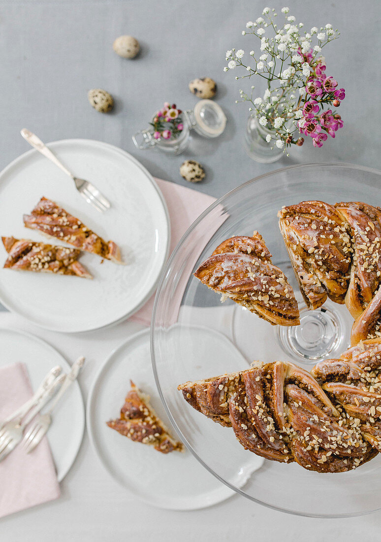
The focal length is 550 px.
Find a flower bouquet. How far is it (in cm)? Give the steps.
Pixel: (290, 81)
Edge pixels: (268, 7), (315, 146)
Size in pixels = √((315 - 268)² + (146 - 7)²) = 147 px
Actual size ≈ 14.1 cm
Depth = focal length × actual size / size in pixels = 550 × 14.1 / 147 = 52.8 cm
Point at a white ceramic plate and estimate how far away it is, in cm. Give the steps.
Pixel: (142, 458)
Edge pixels: (112, 353), (185, 509)
Size in pixels = √((185 - 112)² + (509 - 353)²) = 172 px
Actual size ≈ 20.3 cm
Depth = focal length × actual size / size in pixels = 550 × 20.3 / 172 = 64.9 cm
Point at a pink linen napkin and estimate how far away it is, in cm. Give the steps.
Pixel: (179, 223)
Edge pixels: (142, 323), (189, 188)
Size in pixels = √((189 - 142)² + (323 - 188)²) = 143 px
Actual size ≈ 16.8 cm
Depth = focal length × actual size / size in pixels = 550 × 16.8 / 143 = 64.6 cm
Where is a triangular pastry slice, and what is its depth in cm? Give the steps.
Pixel: (250, 279)
Edge pixels: (215, 250), (299, 321)
Size in pixels = √((299 - 215)² + (321 - 250)²) = 110 px
Actual size ≈ 10.0 cm
Depth = focal length × actual size / size in pixels = 550 × 10.0 / 110 = 50.0 cm
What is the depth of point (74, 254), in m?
0.650
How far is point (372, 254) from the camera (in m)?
0.483
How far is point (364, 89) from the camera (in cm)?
63.7
